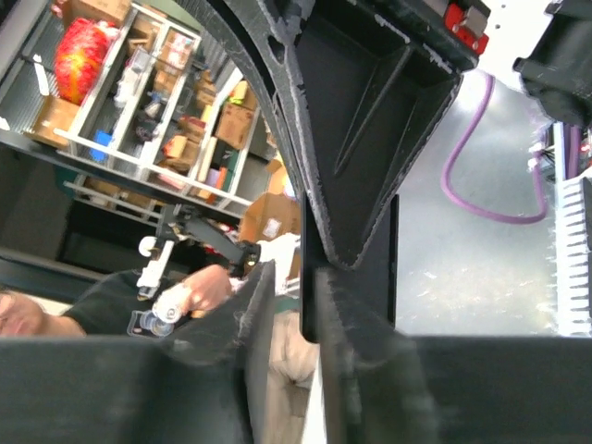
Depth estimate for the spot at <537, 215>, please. 17.2 inches.
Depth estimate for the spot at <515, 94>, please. 20.7 inches.
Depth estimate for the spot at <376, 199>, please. 5.8 inches.
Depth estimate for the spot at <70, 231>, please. 165.4 inches.
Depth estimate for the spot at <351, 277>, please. 5.9 inches.
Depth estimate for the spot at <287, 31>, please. 4.7 inches.
